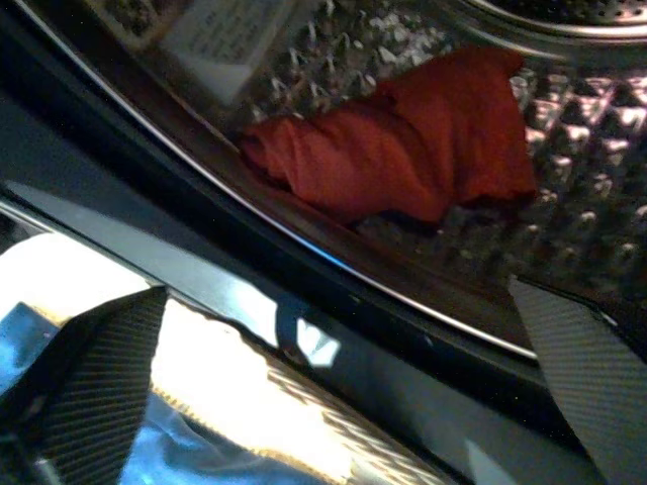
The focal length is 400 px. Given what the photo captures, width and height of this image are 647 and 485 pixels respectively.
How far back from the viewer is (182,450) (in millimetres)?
222

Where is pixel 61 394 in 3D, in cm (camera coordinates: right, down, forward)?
(-4.0, 2.4, 6.0)

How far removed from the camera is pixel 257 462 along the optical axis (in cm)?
22.3

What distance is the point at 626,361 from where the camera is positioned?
0.07 metres

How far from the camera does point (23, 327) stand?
239 mm

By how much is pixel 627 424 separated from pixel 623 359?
1.2 centimetres

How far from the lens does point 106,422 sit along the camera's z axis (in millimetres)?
71

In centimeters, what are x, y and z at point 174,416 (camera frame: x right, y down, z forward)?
(-8.6, 10.3, 23.0)

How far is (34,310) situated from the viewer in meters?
0.24

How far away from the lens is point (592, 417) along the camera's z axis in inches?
2.90

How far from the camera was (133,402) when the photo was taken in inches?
3.14

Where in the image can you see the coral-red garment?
[404,141]
